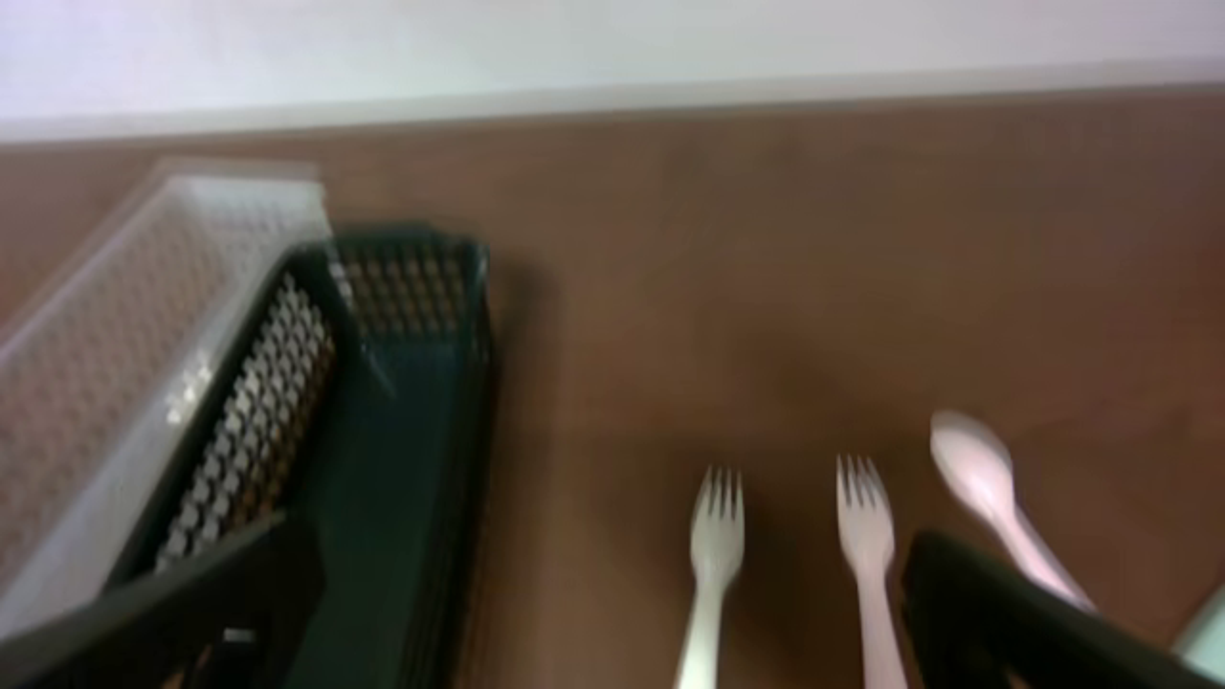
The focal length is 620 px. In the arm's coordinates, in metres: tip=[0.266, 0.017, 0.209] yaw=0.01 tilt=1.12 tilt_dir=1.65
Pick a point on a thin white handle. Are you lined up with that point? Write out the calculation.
Thin white handle: at (699, 659)
Spot straight below the gripper: below the picture
Error right in the picture ≈ 0.013 m
Error up in the picture ≈ 0.034 m
Picture right, in the arm's axes = (cos(yaw), sin(yaw)) = (cos(0.01), sin(0.01)) = (1.000, 0.010)
Picture up, in the arm's axes = (-sin(yaw), cos(yaw)) = (-0.010, 1.000)
Move = error right · picture right + error up · picture up = 0.013 · (1.000, 0.010) + 0.034 · (-0.010, 1.000) = (0.013, 0.034) m
Target = tip + move = (0.266, 0.017) + (0.013, 0.034) = (0.279, 0.051) m
Distance to move = √(0.013² + 0.034²) = 0.036 m
Lined up (within 0.02 m)? 0.036 ≥ 0.02, so no
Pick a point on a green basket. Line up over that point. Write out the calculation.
Green basket: at (385, 481)
Spot straight below the gripper: below the picture
Error right in the picture ≈ -0.159 m
Error up in the picture ≈ 0.130 m
Picture right, in the arm's axes = (cos(yaw), sin(yaw)) = (cos(0.01), sin(0.01)) = (1.000, 0.010)
Picture up, in the arm's axes = (-sin(yaw), cos(yaw)) = (-0.010, 1.000)
Move = error right · picture right + error up · picture up = -0.159 · (1.000, 0.010) + 0.130 · (-0.010, 1.000) = (-0.160, 0.128) m
Target = tip + move = (0.266, 0.017) + (-0.160, 0.128) = (0.106, 0.145) m
Distance to move = √((-0.160)² + 0.128²) = 0.205 m
Lined up to begin with (within 0.02 m)? 0.205 ≥ 0.02, so no
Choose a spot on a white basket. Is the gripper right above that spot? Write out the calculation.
White basket: at (111, 347)
Spot straight below the gripper: below the picture
Error right in the picture ≈ -0.326 m
Error up in the picture ≈ 0.197 m
Picture right, in the arm's axes = (cos(yaw), sin(yaw)) = (cos(0.01), sin(0.01)) = (1.000, 0.010)
Picture up, in the arm's axes = (-sin(yaw), cos(yaw)) = (-0.010, 1.000)
Move = error right · picture right + error up · picture up = -0.326 · (1.000, 0.010) + 0.197 · (-0.010, 1.000) = (-0.328, 0.194) m
Target = tip + move = (0.266, 0.017) + (-0.328, 0.194) = (-0.062, 0.211) m
Distance to move = √((-0.328)² + 0.194²) = 0.381 m
Lined up (within 0.02 m)? 0.381 ≥ 0.02, so no
